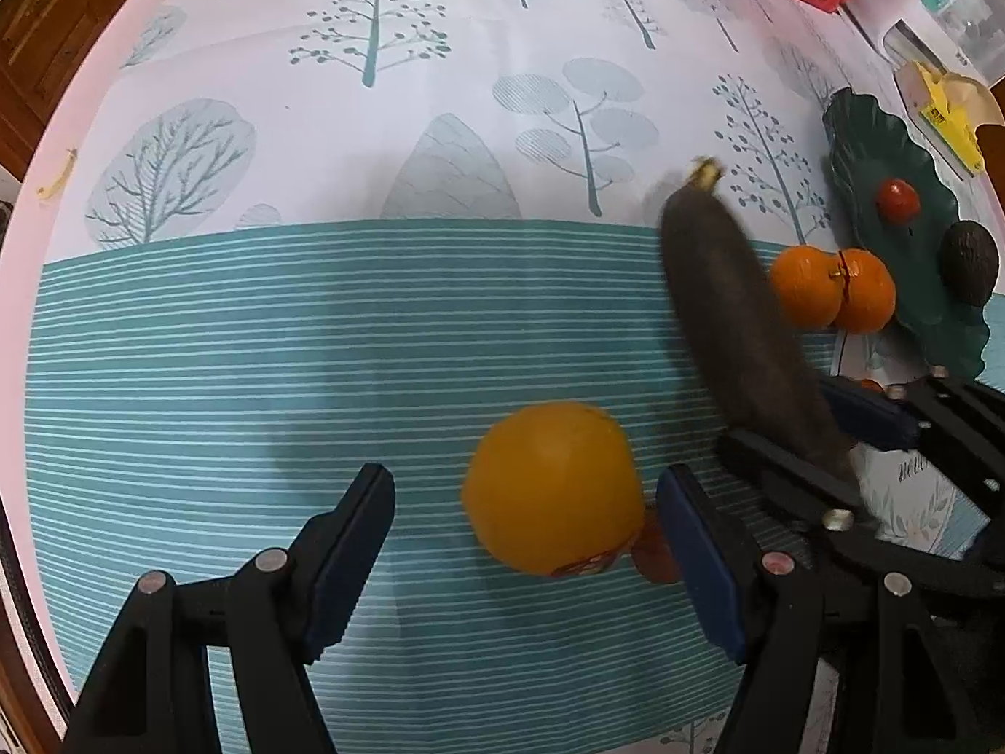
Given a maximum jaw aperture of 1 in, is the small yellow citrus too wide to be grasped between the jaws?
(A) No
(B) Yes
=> (B)
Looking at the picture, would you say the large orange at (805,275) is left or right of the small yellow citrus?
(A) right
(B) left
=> (A)
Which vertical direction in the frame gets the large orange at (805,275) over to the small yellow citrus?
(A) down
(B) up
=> (A)
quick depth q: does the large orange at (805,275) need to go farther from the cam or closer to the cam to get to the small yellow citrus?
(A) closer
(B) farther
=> (A)
